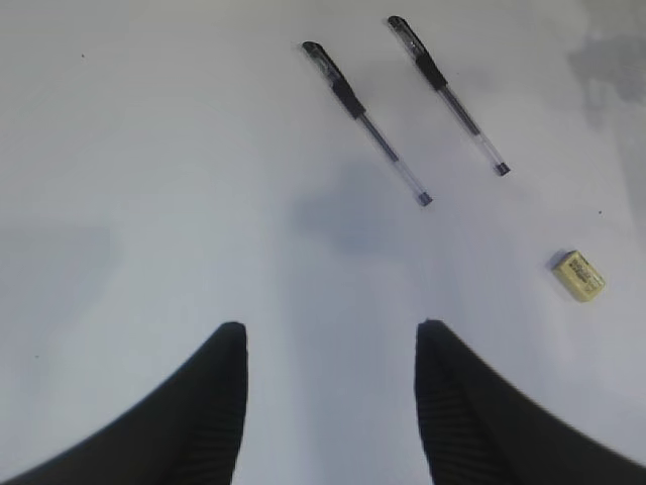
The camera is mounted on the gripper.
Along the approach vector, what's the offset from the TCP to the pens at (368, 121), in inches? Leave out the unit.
10.8
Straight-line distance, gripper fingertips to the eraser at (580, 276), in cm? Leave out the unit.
30.8
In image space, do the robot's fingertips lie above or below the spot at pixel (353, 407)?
above
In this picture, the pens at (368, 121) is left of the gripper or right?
right
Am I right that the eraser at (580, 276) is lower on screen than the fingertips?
no
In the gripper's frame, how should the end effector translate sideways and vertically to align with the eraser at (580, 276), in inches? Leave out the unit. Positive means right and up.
[7.3, -3.6]
